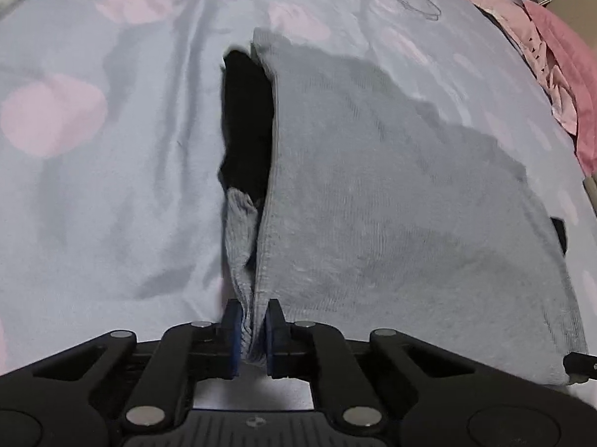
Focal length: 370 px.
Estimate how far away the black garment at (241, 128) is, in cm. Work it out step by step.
True size ≈ 3.1 cm
Edges: (223, 128), (272, 130)
Apparent size = √((272 - 223)² + (130 - 128)²) = 49 px
Distance from the camera = focal length × true size / apparent size = 370 × 3.1 / 49 = 23.4 cm
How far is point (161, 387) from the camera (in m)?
0.069
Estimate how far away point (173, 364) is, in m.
0.080
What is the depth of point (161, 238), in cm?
18.9
